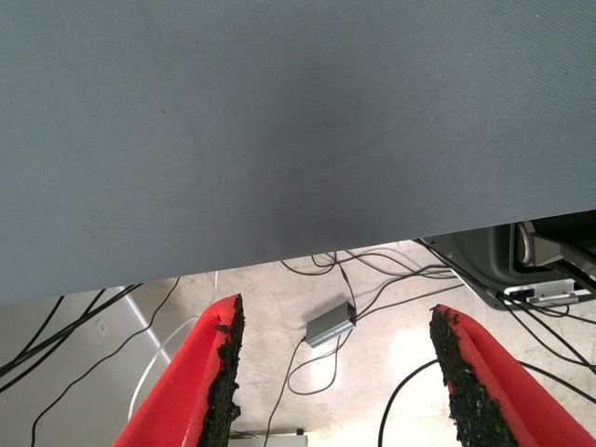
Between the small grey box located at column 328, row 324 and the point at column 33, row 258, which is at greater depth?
The small grey box located at column 328, row 324 sits farther back.
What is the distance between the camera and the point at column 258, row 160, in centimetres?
That's 20.4 centimetres.
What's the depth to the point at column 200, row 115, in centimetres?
The point at column 200, row 115 sits about 19.3 centimetres away.
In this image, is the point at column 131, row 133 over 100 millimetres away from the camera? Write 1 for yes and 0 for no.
1
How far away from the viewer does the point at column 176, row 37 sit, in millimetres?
174 millimetres from the camera.
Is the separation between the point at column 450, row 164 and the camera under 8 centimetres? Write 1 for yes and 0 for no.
0
